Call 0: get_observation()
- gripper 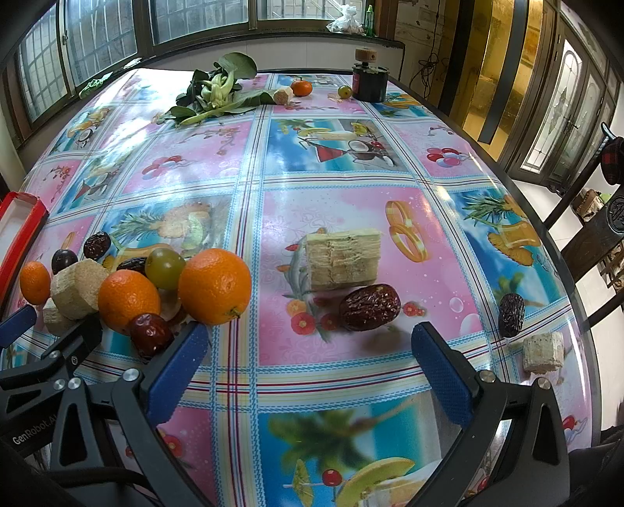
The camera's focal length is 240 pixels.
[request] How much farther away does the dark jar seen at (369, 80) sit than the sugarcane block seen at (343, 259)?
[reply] 179 millimetres.
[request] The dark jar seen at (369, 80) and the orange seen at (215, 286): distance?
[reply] 368 millimetres.
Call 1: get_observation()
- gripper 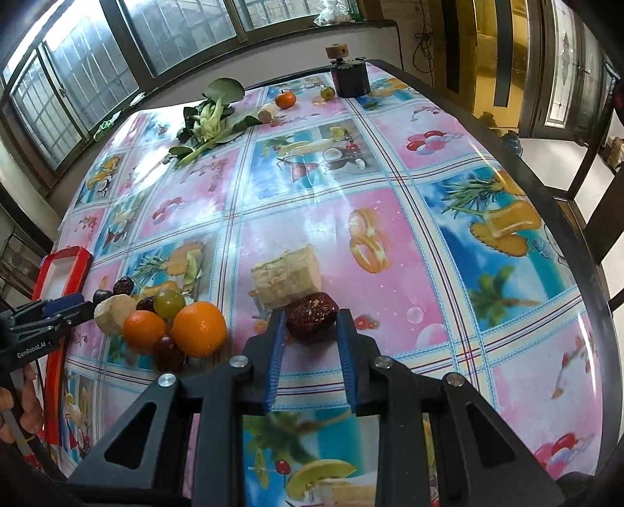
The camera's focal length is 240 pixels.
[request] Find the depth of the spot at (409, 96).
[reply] 263 millimetres.
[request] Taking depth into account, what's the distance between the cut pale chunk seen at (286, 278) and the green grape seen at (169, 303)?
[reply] 91 millimetres.
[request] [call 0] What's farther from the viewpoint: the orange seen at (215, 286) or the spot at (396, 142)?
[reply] The spot at (396, 142).
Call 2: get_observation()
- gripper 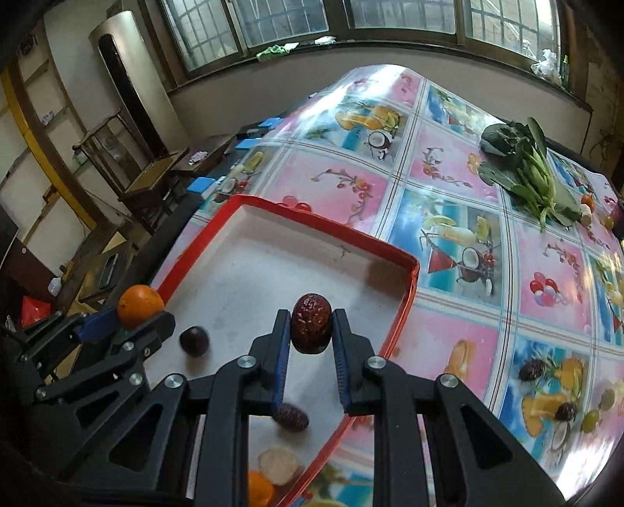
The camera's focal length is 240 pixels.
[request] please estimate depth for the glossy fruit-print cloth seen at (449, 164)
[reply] 278 millimetres.
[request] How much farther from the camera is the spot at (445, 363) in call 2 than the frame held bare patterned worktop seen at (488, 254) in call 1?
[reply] 27 millimetres.
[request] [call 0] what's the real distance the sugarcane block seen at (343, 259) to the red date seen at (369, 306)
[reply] 25 millimetres.
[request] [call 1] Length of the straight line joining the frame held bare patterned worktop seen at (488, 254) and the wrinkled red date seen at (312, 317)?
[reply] 121 millimetres.
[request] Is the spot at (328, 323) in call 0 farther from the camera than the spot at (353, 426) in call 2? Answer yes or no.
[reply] No.
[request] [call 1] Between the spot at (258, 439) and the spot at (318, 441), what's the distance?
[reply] 34 millimetres.
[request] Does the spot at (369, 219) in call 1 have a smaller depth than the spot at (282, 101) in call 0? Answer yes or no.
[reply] Yes.
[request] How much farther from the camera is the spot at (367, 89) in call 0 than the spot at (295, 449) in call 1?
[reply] 203 millimetres.
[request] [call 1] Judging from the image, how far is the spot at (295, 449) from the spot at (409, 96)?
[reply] 398 millimetres.
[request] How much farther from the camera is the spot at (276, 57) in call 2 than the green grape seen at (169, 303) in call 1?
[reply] 809 millimetres.
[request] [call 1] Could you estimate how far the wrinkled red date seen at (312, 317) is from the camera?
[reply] 122 millimetres.
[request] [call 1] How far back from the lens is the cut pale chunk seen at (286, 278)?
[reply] 128 millimetres.
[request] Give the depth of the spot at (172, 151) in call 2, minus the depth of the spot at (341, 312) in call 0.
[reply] 1230 millimetres.
